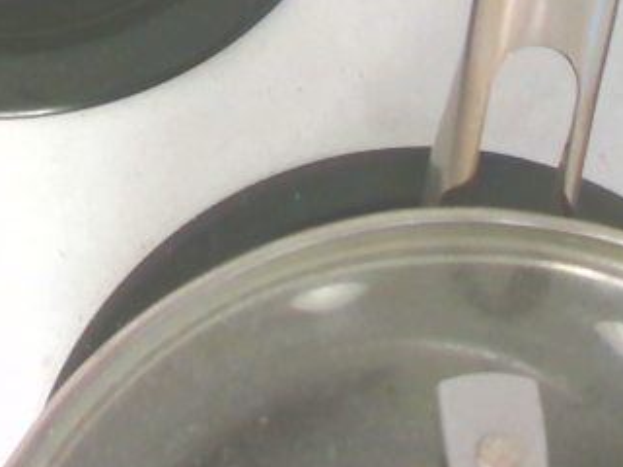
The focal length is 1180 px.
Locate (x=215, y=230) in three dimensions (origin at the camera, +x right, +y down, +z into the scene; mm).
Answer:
(-23, -1, 287)

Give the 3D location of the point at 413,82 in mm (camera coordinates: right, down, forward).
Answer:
(26, -38, 302)

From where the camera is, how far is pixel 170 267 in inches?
11.16

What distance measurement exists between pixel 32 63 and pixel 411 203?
3.97 inches

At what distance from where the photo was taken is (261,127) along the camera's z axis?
297mm

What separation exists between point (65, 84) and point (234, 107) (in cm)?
4.3

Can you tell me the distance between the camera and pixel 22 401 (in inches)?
11.01

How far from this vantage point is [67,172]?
29.1cm

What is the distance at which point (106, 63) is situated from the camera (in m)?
0.294

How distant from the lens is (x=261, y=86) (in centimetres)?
29.9

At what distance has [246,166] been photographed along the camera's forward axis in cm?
29.5

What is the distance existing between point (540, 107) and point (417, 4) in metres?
0.041

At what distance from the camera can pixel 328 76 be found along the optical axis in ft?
0.987

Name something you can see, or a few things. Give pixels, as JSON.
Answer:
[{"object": "lid", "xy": [396, 448]}]

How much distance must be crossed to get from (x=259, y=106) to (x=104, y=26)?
4.4 cm
